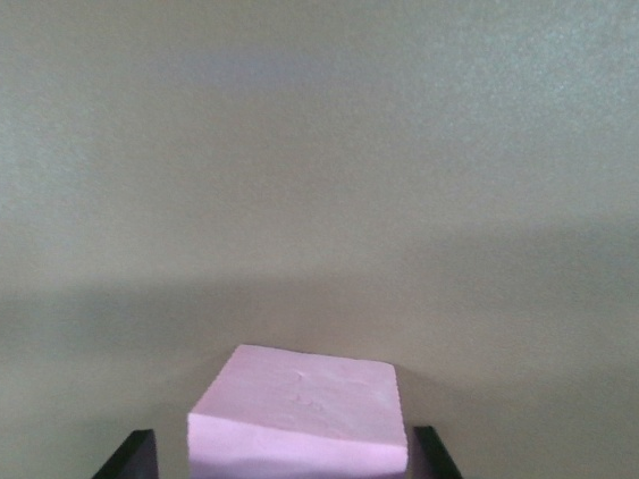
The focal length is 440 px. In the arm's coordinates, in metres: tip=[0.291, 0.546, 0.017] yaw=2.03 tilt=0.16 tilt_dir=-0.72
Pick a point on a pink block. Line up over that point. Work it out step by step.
Pink block: pixel (297, 451)
Where the gripper would land: (286, 434)
Offset right in the image ≈ 0.011 m
Offset up in the image ≈ 0.018 m, ignoring height (the point only appears below the landing spot because of the viewpoint)
Image right, in the arm's axes = (cos(yaw), sin(yaw)) = (cos(2.03), sin(2.03)) = (-0.443, 0.896)
Image up, in the arm's axes = (-sin(yaw), cos(yaw)) = (-0.896, -0.443)
Move = offset right · image right + offset up · image up = 0.011 · (-0.443, 0.896) + 0.018 · (-0.896, -0.443) = (-0.021, 0.002) m
Goal = tip + move = (0.291, 0.546) + (-0.021, 0.002) = (0.270, 0.548) m
Length of the move = √((-0.021)² + 0.002²) = 0.021 m
Lined up already (within 0.02 m)? 0.021 ≥ 0.02, so no
